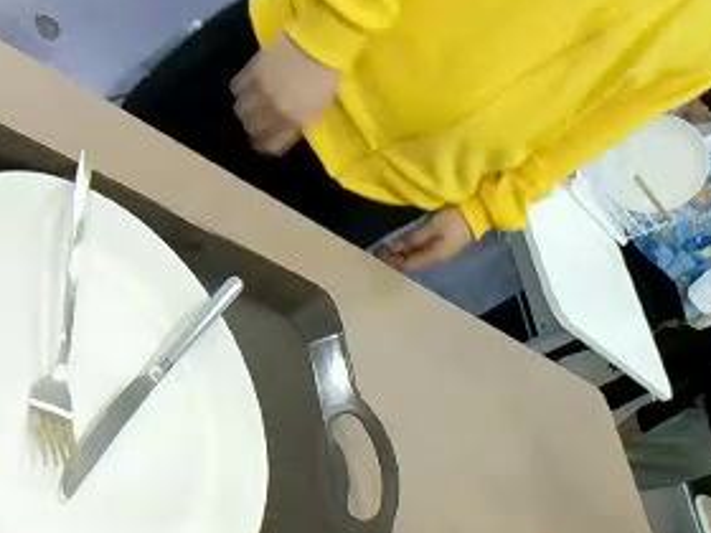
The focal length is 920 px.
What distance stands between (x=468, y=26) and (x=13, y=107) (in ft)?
1.504

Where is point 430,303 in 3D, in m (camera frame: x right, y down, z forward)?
(0.077, 0.038, 0.944)

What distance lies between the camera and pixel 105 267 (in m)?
0.529

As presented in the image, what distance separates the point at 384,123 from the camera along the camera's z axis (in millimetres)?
939

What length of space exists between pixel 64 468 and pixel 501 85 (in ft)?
1.987

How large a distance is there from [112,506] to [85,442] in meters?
0.036

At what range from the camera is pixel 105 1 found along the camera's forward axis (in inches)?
89.09

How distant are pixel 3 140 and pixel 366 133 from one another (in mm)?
502

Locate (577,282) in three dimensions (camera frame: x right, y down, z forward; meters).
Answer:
(0.389, 0.027, 1.589)

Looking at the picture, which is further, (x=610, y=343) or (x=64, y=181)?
(x=610, y=343)

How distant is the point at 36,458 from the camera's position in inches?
17.05

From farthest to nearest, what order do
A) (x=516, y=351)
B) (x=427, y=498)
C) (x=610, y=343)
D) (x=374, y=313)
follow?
(x=610, y=343) > (x=516, y=351) > (x=374, y=313) > (x=427, y=498)

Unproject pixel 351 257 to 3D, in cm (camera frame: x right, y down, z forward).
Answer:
(-0.4, -0.8, 84.7)

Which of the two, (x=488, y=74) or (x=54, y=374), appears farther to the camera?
(x=488, y=74)

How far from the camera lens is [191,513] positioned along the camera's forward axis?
500 mm

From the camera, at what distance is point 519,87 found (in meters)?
0.904

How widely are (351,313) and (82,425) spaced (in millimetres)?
360

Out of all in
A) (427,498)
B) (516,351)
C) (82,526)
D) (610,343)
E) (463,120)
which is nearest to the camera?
(82,526)

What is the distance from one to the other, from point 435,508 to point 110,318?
1.172ft

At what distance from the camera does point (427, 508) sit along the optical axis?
29.41 inches

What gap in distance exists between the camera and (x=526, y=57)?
872mm

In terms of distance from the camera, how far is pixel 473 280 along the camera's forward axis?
3040 mm

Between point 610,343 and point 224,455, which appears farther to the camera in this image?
point 610,343
